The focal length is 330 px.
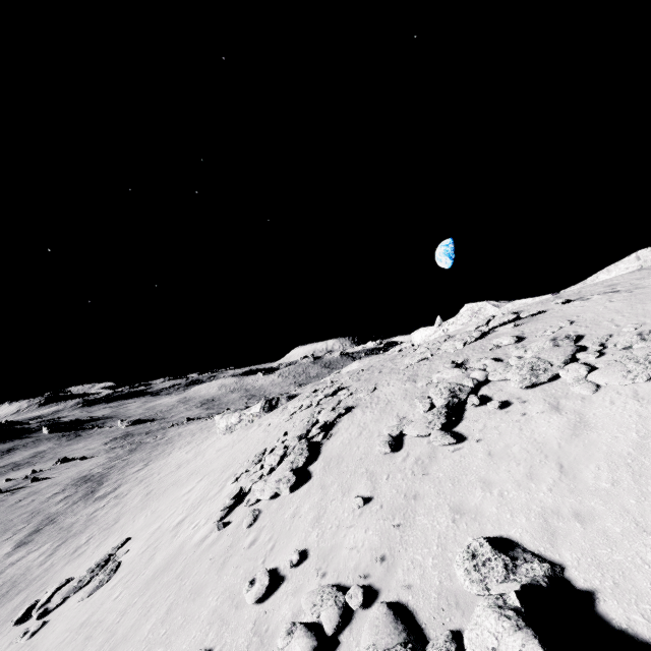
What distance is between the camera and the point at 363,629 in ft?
23.5

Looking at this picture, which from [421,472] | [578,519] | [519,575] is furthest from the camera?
[421,472]

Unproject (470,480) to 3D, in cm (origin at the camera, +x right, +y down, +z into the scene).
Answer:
(428, 458, 961)

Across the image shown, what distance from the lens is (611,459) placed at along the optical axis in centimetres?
810

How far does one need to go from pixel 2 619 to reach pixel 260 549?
1736 cm

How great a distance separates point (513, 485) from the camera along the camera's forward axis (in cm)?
877

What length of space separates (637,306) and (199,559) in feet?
67.2

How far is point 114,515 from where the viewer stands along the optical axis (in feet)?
85.7

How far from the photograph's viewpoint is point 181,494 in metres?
22.5

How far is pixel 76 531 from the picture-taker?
2580cm

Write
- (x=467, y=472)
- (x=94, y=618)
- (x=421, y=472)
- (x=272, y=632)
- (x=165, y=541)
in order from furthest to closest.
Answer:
(x=165, y=541)
(x=94, y=618)
(x=421, y=472)
(x=467, y=472)
(x=272, y=632)

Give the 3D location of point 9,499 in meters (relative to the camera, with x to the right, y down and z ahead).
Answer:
(-38.02, 21.00, 39.19)

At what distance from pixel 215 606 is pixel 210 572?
1.82 metres

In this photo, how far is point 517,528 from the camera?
7.71 metres

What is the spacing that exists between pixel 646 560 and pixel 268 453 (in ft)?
52.8

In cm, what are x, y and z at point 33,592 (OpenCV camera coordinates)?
(-1675, 1529, 1864)

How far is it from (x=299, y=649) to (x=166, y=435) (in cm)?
6502

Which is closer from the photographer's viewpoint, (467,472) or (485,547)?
(485,547)

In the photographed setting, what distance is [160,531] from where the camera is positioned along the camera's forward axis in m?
18.2

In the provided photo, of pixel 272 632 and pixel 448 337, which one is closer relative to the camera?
pixel 272 632

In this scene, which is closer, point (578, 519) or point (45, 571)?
point (578, 519)

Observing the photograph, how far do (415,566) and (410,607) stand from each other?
0.93 metres

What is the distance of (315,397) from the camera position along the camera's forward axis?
26.6 meters
